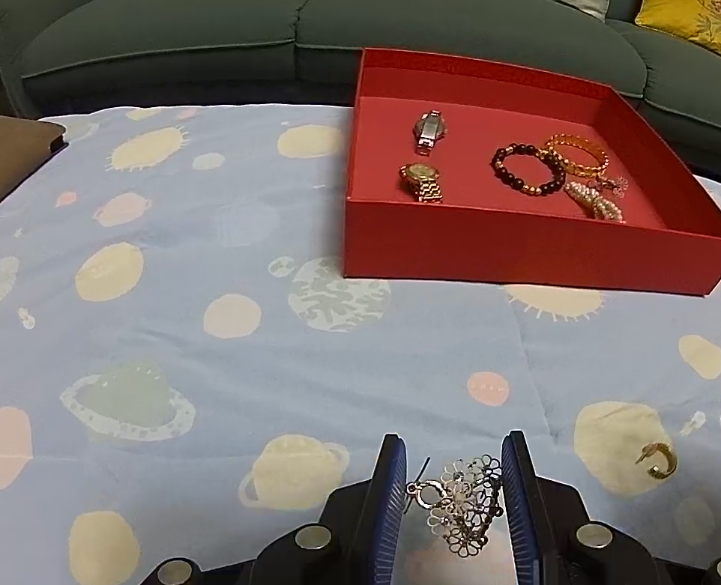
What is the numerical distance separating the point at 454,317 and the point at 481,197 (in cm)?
11.1

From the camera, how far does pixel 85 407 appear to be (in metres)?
0.185

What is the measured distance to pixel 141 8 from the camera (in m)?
0.787

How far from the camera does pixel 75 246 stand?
25.7 cm

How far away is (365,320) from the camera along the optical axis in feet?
0.734

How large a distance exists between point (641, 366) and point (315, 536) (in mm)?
200

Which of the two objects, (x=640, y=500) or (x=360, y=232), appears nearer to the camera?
(x=640, y=500)

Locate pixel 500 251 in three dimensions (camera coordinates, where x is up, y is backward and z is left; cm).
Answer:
(2.1, -22.5, -6.9)

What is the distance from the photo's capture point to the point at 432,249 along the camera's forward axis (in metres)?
0.226

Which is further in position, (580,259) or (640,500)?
(580,259)

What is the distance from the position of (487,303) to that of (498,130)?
0.208m

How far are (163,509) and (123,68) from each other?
0.950 m

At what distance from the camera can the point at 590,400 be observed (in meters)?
0.194

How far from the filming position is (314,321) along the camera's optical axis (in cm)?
22.3

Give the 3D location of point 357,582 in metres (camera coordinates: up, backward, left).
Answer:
(-0.052, -0.073, 0.003)

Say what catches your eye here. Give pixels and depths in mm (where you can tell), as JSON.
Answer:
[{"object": "gold earring", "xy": [659, 459], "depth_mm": 171}, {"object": "silver flower-pattern earring", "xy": [462, 502]}, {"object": "gold bracelet", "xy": [576, 153]}, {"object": "red tray", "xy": [530, 250], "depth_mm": 225}, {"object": "dark bead bracelet", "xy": [525, 168]}, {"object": "blue planet-print cloth", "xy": [192, 356], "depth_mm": 207}]

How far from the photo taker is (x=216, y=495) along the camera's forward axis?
0.533ft

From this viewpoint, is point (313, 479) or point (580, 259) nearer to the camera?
point (313, 479)
